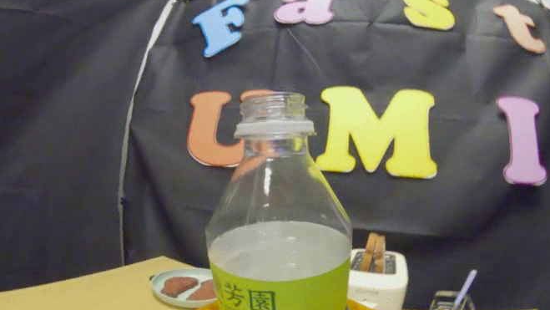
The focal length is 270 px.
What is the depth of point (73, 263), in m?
0.687
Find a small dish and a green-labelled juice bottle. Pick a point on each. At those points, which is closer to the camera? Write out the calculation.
Small dish: pixel (199, 274), depth ≈ 64.5 cm
Green-labelled juice bottle: pixel (277, 230), depth ≈ 9.6 cm
Compare the depths: 9.6 < 64.5
Closer: green-labelled juice bottle
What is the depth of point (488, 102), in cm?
56.2
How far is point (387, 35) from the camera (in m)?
0.663
